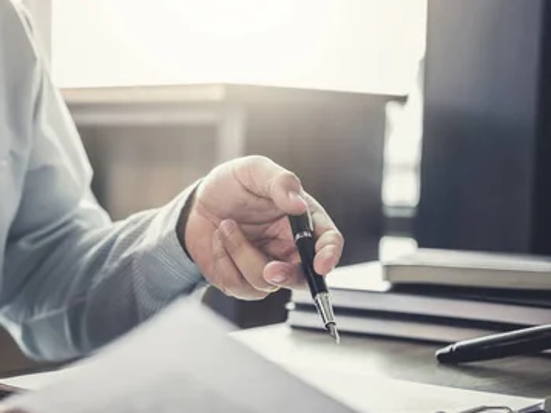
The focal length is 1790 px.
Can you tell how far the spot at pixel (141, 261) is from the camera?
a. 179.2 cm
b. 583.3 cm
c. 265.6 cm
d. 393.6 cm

a

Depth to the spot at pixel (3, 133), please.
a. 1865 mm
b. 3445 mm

a

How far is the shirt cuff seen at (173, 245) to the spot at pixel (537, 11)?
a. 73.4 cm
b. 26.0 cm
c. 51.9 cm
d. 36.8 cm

a

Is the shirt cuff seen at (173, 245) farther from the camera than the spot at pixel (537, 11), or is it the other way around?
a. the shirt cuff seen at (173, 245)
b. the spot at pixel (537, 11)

b

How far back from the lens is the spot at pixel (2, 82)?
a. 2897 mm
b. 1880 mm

b

